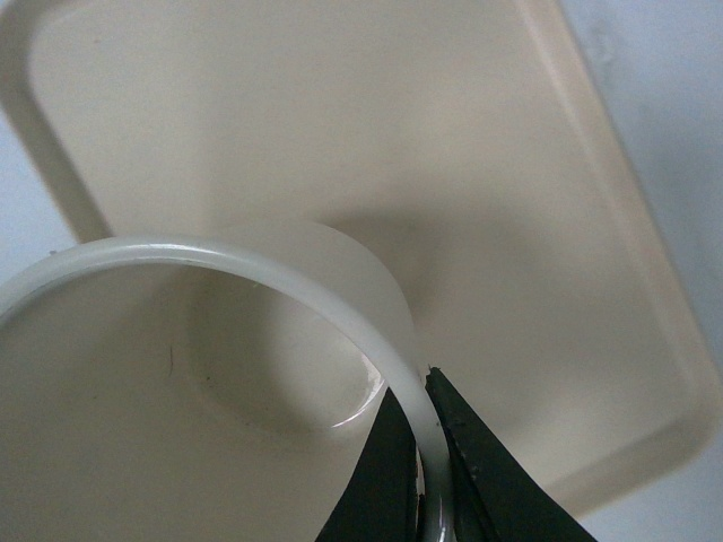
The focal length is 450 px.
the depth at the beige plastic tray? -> 7.7 in
